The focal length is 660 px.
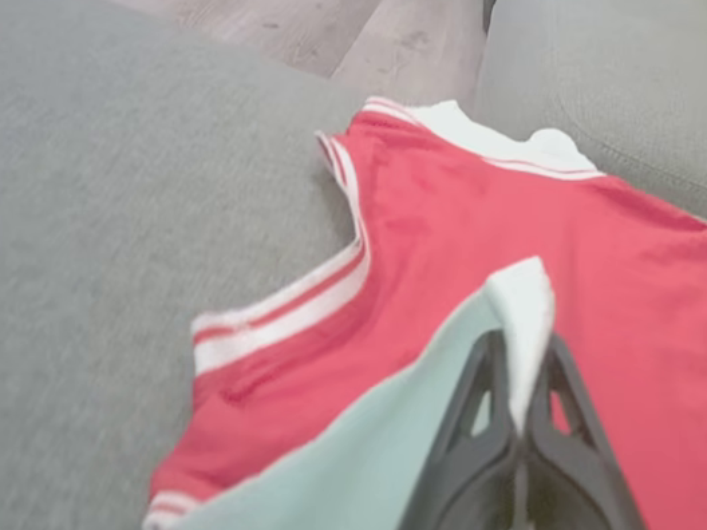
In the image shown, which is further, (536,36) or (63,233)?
(536,36)

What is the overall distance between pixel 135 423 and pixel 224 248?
3.18 inches

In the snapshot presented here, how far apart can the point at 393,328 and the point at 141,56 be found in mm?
221

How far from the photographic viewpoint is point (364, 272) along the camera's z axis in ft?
0.831

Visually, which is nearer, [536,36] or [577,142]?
[577,142]

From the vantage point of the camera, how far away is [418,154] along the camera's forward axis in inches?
13.54

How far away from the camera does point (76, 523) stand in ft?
0.586

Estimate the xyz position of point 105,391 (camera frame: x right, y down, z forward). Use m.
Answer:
(-0.069, 0.037, 0.207)

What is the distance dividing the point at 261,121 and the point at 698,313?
0.237m

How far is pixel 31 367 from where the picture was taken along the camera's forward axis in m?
0.210

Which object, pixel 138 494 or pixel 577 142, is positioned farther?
pixel 577 142

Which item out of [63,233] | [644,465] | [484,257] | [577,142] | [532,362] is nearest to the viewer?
[532,362]

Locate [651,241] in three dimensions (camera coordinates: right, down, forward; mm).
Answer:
(163, -14, 339)

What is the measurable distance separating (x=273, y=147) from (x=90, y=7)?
164mm

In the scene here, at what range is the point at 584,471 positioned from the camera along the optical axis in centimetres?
7.1

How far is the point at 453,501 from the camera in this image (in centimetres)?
7.1

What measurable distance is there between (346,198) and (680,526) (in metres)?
0.196

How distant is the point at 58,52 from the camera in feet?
1.174

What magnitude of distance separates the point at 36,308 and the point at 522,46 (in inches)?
28.50

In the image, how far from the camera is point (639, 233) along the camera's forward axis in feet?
1.135

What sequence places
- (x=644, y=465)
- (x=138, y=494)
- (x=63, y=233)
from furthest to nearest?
1. (x=63, y=233)
2. (x=644, y=465)
3. (x=138, y=494)

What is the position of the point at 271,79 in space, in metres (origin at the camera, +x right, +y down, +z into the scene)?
(-0.044, -0.104, 0.395)

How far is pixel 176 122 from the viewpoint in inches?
12.85
